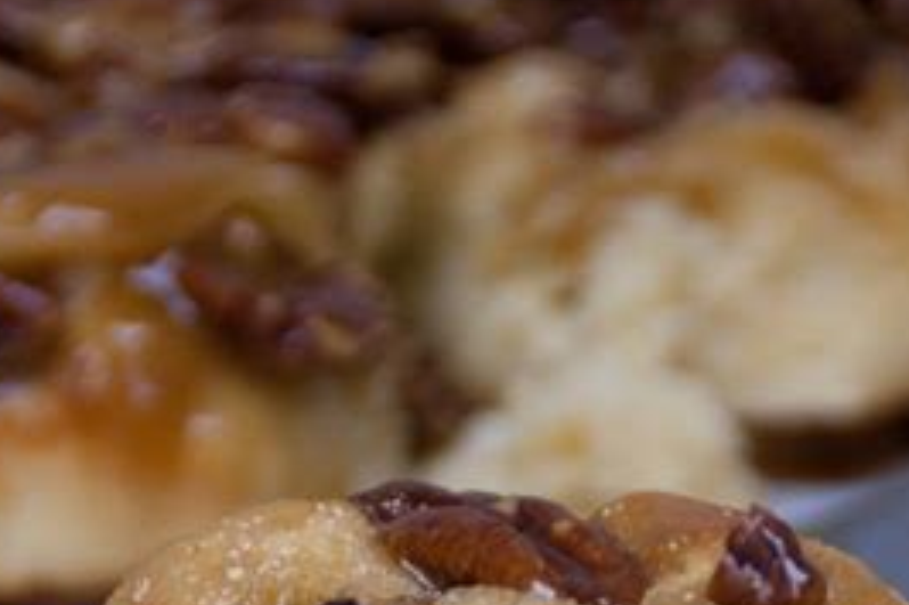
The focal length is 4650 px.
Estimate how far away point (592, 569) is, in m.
0.370
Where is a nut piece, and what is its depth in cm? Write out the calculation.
Position in the image: (504, 541)
Edges: (353, 500), (647, 579)
Apparent span = √((647 - 353)² + (579 - 500)²) = 304 px
True span ≈ 2.4 cm
Distance = focal length · true span / apparent span = 4650 · 2.4 / 304 = 36.7 cm
